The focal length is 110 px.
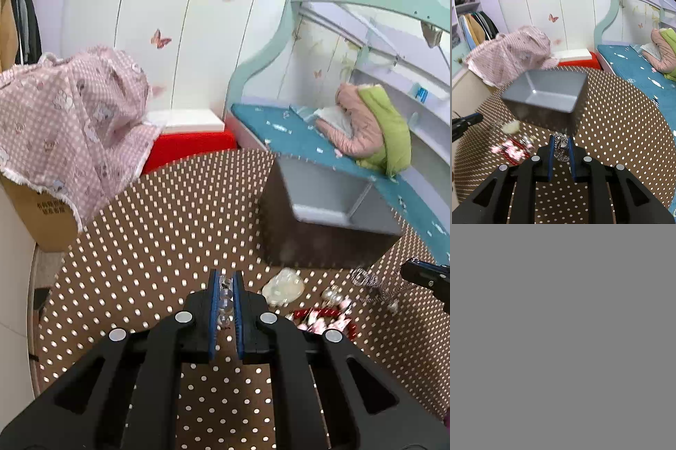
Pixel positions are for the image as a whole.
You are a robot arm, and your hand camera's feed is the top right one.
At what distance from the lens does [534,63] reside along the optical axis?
96.0 centimetres

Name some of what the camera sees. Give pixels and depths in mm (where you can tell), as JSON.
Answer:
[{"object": "grey open box", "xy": [547, 93], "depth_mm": 257}, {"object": "bunched silver chain necklace", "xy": [562, 149]}, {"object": "teal bed", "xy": [655, 89]}, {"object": "pale jade pendant", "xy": [511, 128], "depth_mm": 199}]

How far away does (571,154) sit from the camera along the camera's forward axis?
8.2cm

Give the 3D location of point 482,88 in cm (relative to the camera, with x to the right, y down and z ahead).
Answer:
(-81.5, -24.2, 82.2)

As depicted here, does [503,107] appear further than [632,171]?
Yes

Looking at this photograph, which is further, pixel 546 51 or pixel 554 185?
pixel 546 51

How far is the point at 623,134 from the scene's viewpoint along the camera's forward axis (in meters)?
0.165

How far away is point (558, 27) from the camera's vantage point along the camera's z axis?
1.028m

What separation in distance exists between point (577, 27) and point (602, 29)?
12.50 inches

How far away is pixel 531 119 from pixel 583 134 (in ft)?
0.315

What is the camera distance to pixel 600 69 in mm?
1151

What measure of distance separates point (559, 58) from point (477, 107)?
102.4 centimetres

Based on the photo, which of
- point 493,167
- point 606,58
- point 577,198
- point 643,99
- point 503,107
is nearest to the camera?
point 577,198

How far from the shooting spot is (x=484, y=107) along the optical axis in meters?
0.274

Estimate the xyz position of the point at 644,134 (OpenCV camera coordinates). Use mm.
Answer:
(153, 42, 154)

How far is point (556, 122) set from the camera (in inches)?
6.38

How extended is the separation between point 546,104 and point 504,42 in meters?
0.705

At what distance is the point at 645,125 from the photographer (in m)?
0.169
